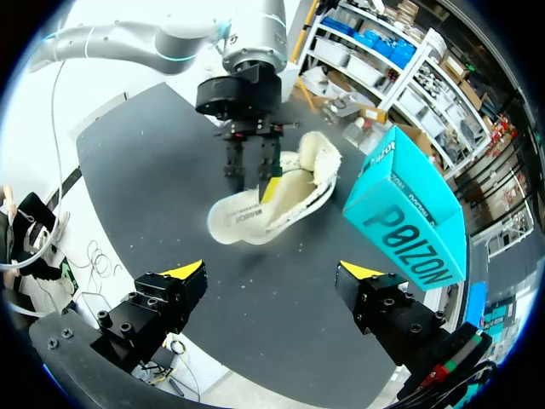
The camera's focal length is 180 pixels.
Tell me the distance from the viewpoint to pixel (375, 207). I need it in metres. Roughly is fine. 0.32
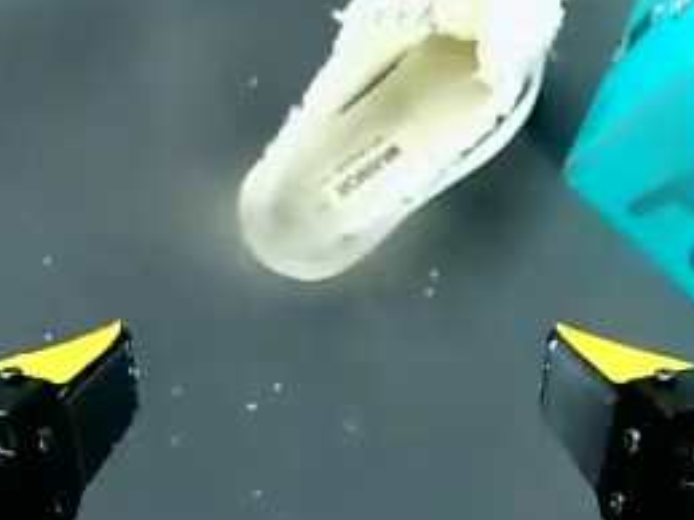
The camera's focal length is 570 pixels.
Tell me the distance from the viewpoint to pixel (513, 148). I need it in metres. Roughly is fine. 0.39
